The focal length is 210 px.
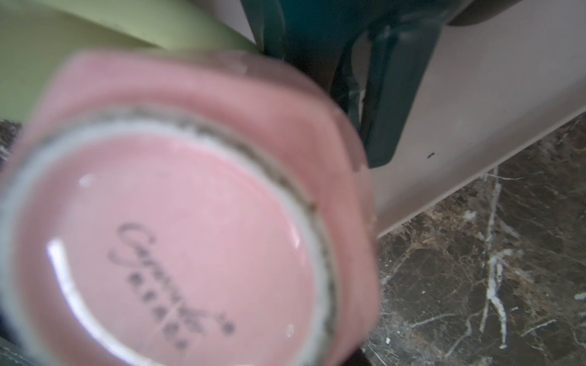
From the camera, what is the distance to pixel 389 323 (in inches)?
6.45

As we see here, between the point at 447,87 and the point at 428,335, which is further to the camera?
the point at 428,335

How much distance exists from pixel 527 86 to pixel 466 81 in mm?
37

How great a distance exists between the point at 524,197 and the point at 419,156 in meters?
0.081

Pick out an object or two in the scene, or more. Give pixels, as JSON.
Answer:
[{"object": "pink mug", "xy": [177, 227]}]

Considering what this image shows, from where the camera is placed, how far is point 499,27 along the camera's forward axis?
0.386 feet

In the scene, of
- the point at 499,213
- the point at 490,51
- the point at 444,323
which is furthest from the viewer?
the point at 444,323

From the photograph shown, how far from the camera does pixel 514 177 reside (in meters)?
0.138

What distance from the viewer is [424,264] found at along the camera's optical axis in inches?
6.01

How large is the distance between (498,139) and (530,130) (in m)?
0.019

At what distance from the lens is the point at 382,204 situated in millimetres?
141

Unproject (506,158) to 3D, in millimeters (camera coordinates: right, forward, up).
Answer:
(139, 133, 14)

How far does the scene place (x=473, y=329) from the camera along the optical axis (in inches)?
6.46

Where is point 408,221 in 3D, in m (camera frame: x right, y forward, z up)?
(0.082, 0.145, -0.027)

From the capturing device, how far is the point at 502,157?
133 millimetres

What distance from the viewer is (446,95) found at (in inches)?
4.95

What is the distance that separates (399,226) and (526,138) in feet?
0.306
